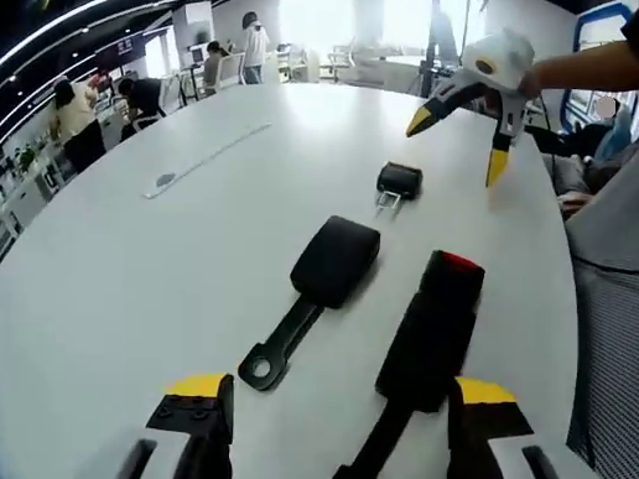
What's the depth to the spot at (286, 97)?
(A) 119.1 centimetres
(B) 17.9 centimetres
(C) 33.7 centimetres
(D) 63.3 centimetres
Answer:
D
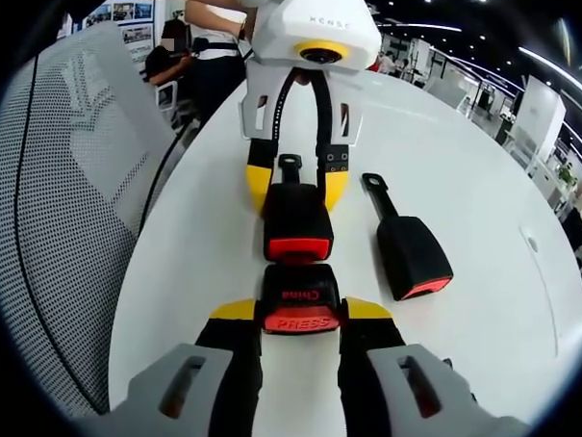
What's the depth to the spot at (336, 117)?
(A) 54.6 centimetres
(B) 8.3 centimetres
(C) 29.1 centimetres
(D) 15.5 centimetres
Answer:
D
